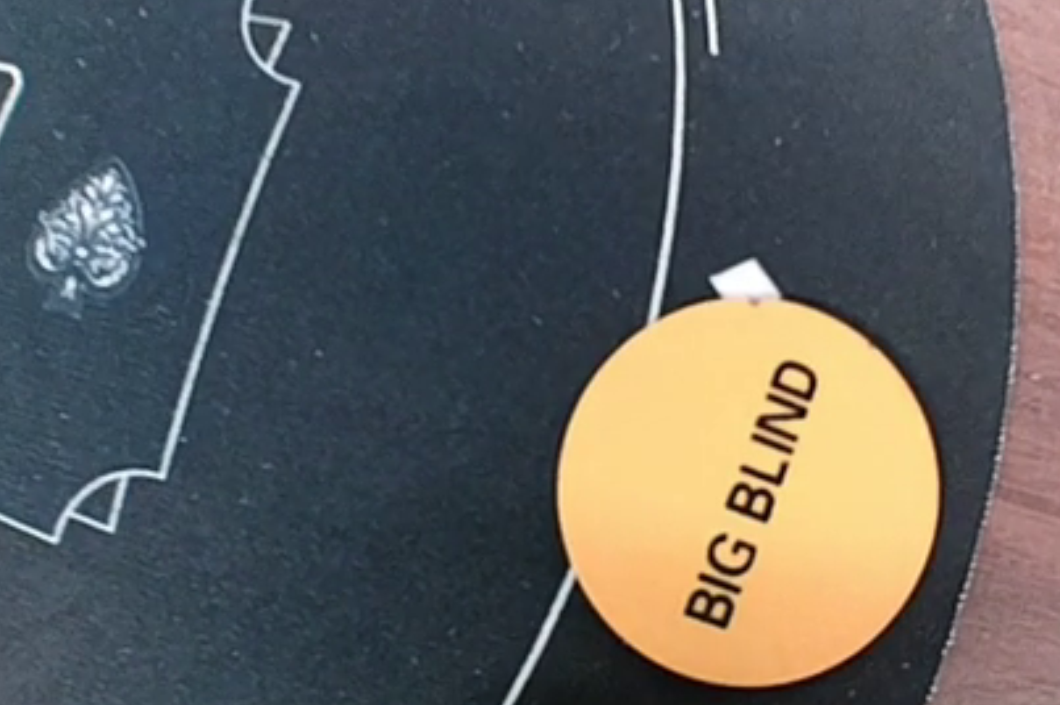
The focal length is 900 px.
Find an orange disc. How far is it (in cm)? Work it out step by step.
Position in the image: (748, 459)
Endpoints: (558, 493), (940, 493)
Size in the image = 940 - 558 = 382 px
Physical size ≈ 4.9 cm
Depth = focal length × physical size / size in the image = 900 × 4.9 / 382 = 11.5 cm
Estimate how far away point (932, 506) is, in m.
0.108
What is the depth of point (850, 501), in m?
0.108
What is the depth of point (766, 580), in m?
0.106
